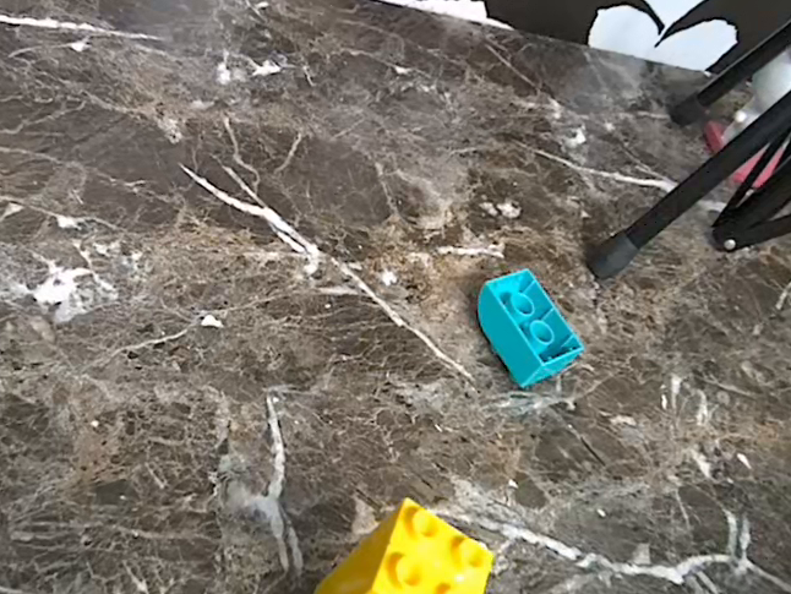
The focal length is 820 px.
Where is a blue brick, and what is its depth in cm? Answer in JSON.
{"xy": [535, 341], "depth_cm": 39.2}
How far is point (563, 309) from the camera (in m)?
0.448
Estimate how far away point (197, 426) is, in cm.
32.7
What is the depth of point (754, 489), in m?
0.426
